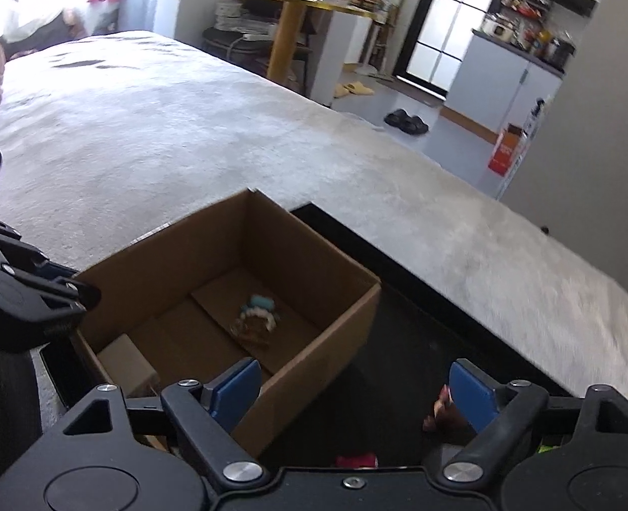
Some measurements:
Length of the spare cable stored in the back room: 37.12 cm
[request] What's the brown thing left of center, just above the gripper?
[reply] It's an open cardboard box.
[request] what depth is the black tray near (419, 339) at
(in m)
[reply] approx. 0.351m
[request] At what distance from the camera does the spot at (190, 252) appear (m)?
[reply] approx. 0.299m
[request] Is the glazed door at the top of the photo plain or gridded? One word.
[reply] Gridded
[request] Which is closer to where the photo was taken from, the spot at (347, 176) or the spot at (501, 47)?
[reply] the spot at (347, 176)
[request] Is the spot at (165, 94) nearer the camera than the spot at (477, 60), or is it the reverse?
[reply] the spot at (165, 94)
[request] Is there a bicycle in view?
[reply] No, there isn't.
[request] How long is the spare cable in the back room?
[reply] 37.12 cm
